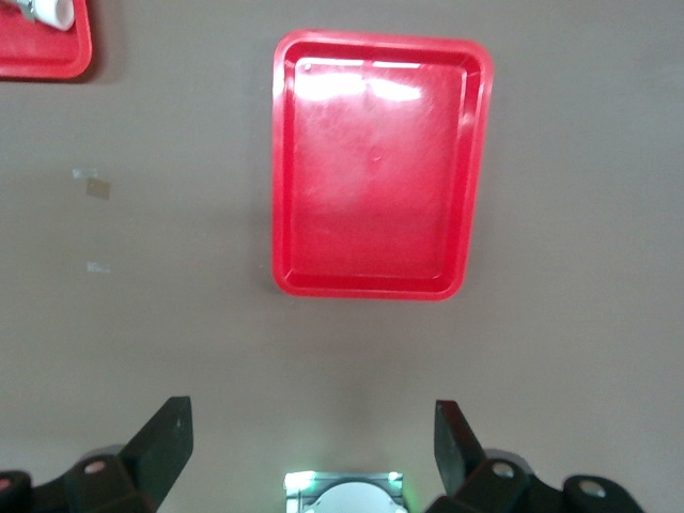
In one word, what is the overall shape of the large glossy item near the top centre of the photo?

Rectangular

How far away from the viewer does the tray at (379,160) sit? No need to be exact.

0.55 m

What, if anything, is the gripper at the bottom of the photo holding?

The gripper is not holding anything.

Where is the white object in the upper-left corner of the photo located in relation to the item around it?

The white object is in the red tray at the upper left.

